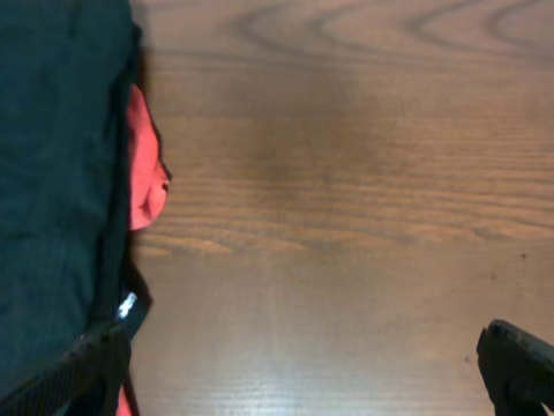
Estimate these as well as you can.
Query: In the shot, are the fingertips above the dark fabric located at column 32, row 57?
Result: no
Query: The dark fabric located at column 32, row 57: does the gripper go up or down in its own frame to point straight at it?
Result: up
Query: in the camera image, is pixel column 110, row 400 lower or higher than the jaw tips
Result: lower
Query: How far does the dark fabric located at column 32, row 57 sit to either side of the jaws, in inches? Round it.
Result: left by 9 inches
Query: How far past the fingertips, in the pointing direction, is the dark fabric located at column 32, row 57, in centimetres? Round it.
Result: 28 centimetres
